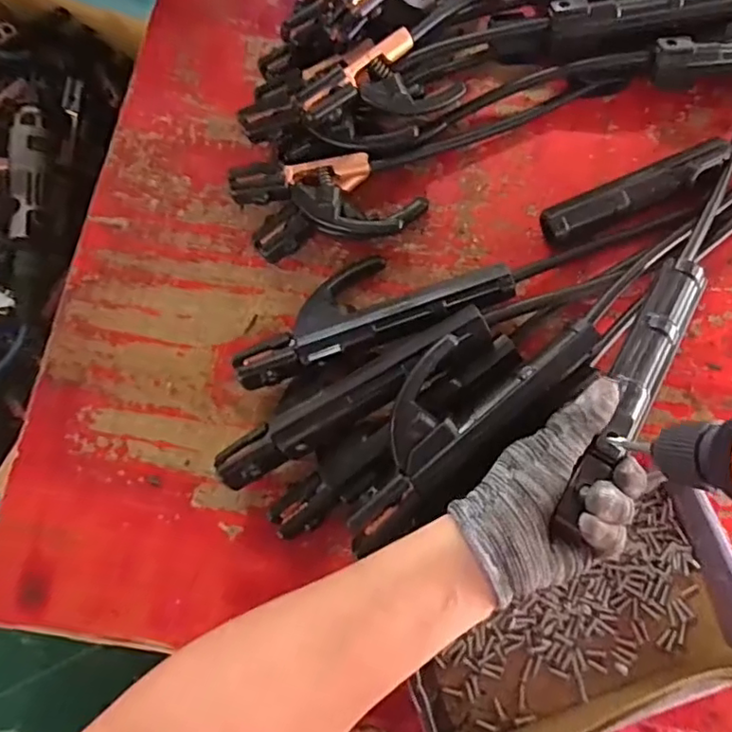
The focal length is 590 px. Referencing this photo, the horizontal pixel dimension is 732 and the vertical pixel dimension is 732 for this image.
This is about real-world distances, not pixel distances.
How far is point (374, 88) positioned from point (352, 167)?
59 millimetres

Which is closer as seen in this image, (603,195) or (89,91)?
(603,195)

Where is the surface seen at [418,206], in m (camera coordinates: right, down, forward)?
(0.043, -0.126, 0.444)

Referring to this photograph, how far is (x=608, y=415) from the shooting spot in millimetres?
322

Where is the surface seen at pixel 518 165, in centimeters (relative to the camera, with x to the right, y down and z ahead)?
(12.5, -16.5, 44.7)

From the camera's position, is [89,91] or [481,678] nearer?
[481,678]

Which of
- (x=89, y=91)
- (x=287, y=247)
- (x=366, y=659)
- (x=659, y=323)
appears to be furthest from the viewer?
(x=89, y=91)

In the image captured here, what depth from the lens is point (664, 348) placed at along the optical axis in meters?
0.35

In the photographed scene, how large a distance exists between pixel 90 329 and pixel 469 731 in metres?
0.39

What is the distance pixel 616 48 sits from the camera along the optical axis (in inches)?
16.08

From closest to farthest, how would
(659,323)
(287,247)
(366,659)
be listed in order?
(366,659) < (659,323) < (287,247)

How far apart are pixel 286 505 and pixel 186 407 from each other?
10.7 cm

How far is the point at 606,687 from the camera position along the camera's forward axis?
38.1 cm

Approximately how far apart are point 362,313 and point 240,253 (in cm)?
12.0

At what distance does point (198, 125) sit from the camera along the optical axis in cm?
48.4

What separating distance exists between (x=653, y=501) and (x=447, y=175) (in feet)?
0.93

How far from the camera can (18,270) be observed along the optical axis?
66.8cm

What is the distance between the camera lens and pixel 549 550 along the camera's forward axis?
0.32 meters

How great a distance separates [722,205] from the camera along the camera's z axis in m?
0.39

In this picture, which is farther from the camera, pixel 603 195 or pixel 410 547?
pixel 603 195

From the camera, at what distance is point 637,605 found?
0.38m

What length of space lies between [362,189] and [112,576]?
12.88 inches

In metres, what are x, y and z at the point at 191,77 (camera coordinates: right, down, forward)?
(-0.142, -0.244, 0.491)
